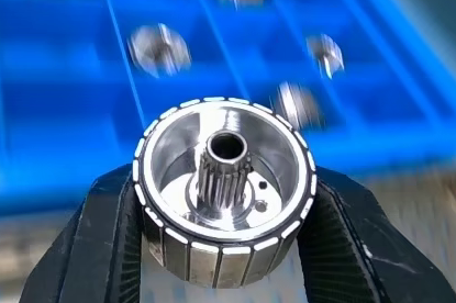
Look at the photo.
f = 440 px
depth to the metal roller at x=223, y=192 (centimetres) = 8.2
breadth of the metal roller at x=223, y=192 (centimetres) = 3.3
